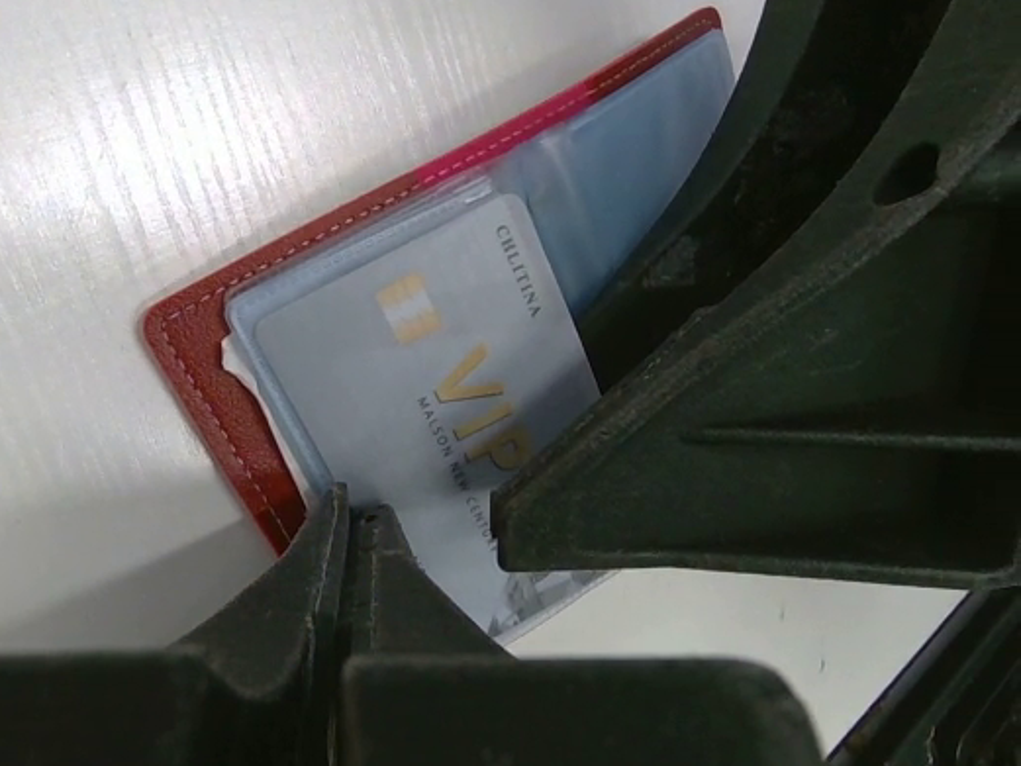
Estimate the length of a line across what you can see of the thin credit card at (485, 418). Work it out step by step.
Actual size ~ 5.1 cm
Opposite edges: (351, 489), (587, 366)
Size in the image = sqrt((587 - 351)**2 + (489 - 366)**2) = 266 px
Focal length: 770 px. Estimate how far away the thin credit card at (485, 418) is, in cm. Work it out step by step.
Distance = focal length * actual size / size in the image = 770 * 5.1 / 266 = 14.8 cm
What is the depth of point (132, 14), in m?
0.126
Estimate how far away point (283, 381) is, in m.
0.136
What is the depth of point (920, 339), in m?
0.114
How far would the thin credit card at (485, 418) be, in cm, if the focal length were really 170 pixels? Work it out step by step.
Distance = focal length * actual size / size in the image = 170 * 5.1 / 266 = 3.3 cm
